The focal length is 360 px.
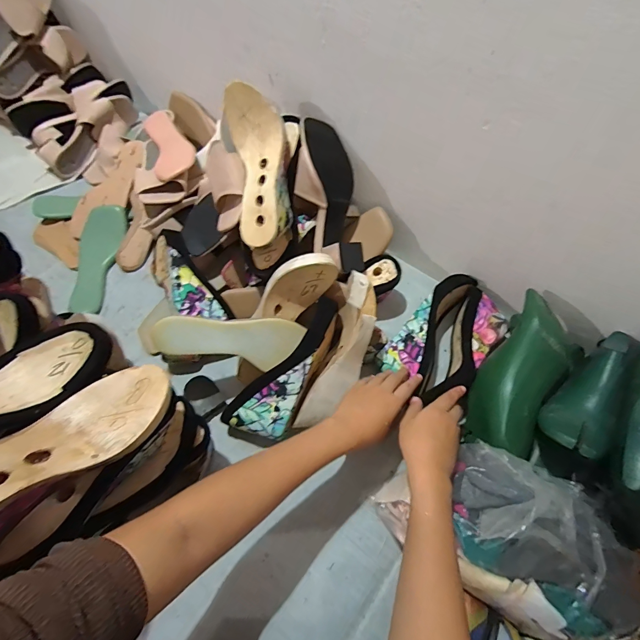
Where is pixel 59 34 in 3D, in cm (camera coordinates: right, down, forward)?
(-56.5, -62.0, 78.5)

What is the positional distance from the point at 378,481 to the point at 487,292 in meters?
0.352

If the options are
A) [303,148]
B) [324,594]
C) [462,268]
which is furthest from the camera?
[462,268]

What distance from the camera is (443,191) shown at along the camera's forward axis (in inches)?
20.29

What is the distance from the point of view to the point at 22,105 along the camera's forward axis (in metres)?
0.769

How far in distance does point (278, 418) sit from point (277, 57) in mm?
546

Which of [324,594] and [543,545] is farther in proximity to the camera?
[324,594]

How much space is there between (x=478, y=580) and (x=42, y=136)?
1.065m

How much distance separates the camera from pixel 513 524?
1.206 feet

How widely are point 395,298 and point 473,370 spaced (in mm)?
185

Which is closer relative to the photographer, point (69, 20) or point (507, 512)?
point (507, 512)

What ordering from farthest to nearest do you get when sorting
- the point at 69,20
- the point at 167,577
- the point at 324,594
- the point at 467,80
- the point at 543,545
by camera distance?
the point at 69,20
the point at 324,594
the point at 467,80
the point at 543,545
the point at 167,577

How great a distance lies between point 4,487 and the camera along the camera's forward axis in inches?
10.50

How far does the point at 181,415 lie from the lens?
43.3 centimetres

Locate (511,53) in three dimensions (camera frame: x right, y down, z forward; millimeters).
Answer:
(194, -270, 366)

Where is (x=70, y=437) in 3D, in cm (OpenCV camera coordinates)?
(-22.5, 10.6, 32.6)

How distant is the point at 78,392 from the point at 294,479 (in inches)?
9.04

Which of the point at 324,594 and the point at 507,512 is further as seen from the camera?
the point at 324,594

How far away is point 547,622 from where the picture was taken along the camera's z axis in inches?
14.01

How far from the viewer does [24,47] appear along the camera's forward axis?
737 millimetres

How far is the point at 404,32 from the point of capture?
1.330 feet

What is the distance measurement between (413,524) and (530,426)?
218 mm

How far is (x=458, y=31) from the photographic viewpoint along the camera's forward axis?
1.238 feet
